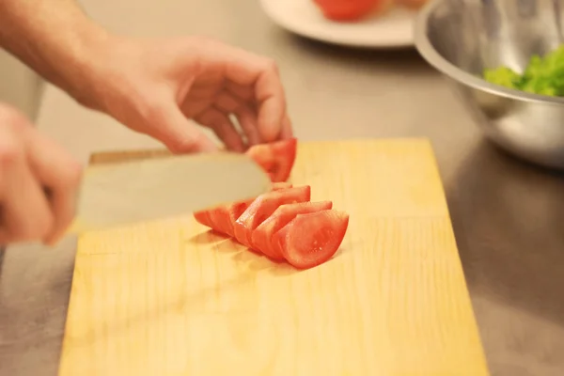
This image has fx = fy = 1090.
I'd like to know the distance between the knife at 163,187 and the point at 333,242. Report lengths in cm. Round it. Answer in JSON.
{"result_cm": 19}
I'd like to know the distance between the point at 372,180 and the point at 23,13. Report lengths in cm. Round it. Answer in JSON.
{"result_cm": 41}
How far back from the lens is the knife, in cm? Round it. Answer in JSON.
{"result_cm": 89}
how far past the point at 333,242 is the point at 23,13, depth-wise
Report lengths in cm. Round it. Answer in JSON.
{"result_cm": 16}
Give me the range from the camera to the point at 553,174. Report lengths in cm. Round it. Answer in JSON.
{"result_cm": 116}
